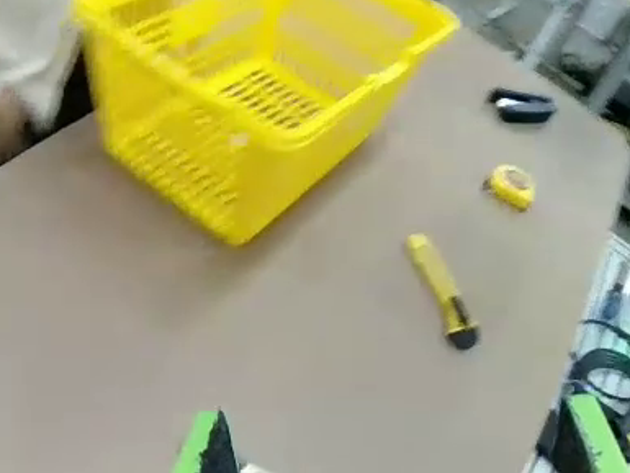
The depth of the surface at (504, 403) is 560 mm.
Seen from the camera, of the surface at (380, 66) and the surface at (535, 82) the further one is the surface at (535, 82).
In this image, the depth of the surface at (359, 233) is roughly 648 mm.
